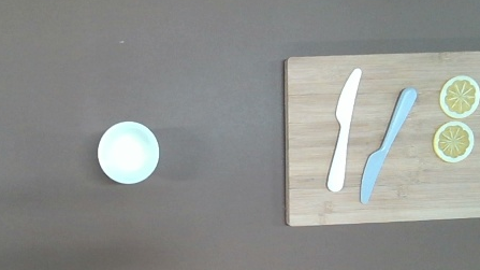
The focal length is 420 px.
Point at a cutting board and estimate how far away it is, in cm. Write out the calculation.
Location: (418, 186)
Edge pixels: (400, 53), (405, 221)
Span in the image = sqrt((405 - 400)^2 + (221 - 53)^2) = 168 px
Actual span: about 23.9 cm
Depth = focal length * actual span / span in the image = 420 * 23.9 / 168 = 59.8 cm
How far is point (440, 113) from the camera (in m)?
0.59
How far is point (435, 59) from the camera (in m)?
0.58
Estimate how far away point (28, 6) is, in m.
0.56
